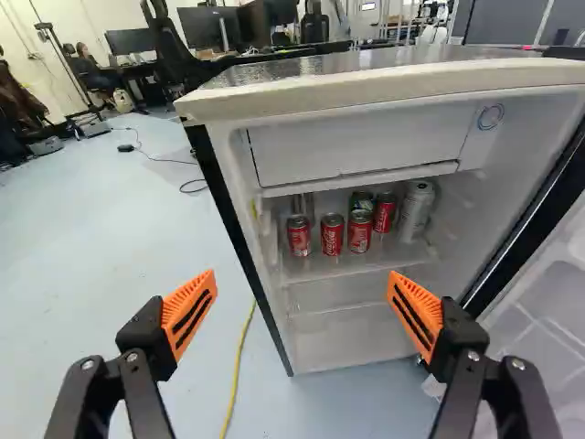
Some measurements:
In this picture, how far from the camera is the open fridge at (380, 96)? Approximately 8.0 inches.
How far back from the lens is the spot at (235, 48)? Approximately 88.4 inches.
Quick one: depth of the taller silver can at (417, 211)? Approximately 20.2 inches.
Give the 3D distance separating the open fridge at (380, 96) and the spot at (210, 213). Approximately 55.7 inches.
